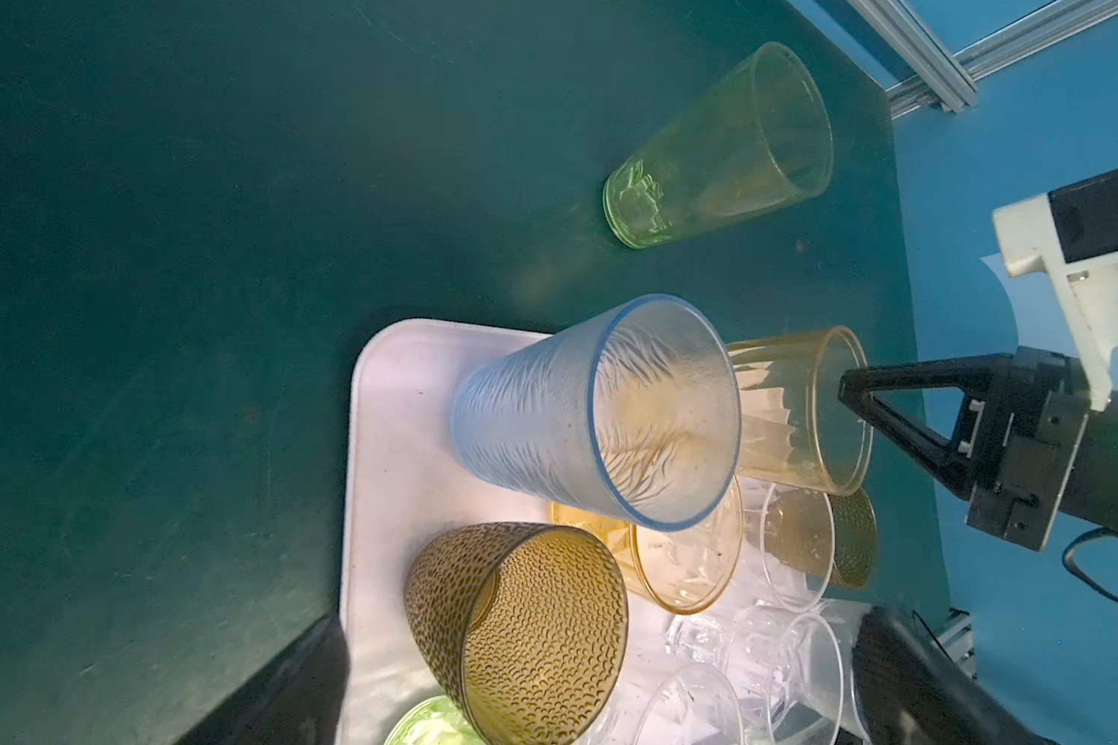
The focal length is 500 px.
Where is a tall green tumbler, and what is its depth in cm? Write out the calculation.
Position in the image: (742, 156)
Opposite edges: (680, 114), (762, 213)
Size in the image = √((762 − 680)² + (213 − 114)²) = 129 px
Physical size ≈ 7.5 cm
Depth = focal length × physical size ÷ size in the image = 500 × 7.5 ÷ 129 = 29.1 cm
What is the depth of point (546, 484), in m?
0.200
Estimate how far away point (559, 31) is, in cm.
36.7
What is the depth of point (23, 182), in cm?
18.9
